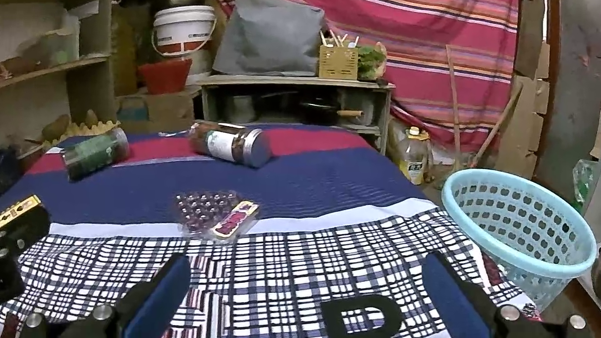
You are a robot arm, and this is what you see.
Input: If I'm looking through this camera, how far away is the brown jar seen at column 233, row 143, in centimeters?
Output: Close to 41.1 centimeters.
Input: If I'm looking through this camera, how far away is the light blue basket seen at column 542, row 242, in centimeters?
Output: Close to 33.3 centimeters.
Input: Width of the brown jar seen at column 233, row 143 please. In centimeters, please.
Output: Maybe 5.6 centimeters.
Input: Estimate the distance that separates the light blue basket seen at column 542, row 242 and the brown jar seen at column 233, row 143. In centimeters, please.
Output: They're about 53.0 centimeters apart.
